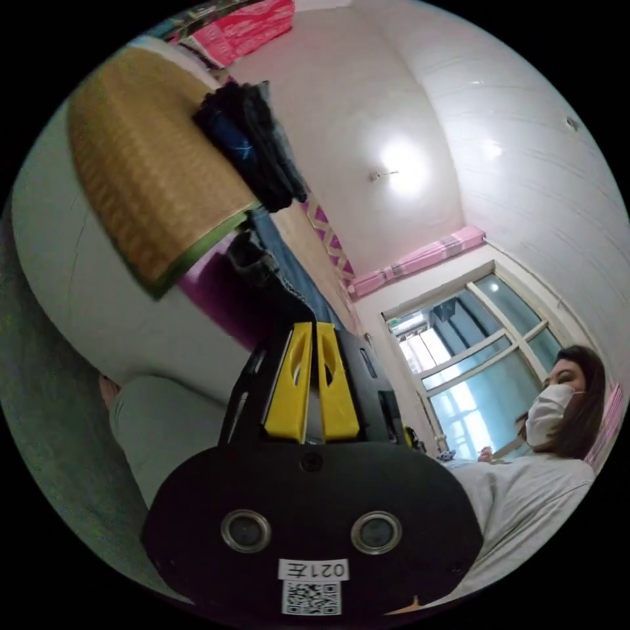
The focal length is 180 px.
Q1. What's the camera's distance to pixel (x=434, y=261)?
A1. 273 cm.

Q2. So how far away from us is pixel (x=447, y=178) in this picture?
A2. 206 cm.

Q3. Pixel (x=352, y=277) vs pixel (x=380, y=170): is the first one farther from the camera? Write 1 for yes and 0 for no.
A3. 1

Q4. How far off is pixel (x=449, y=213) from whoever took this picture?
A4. 251 cm.

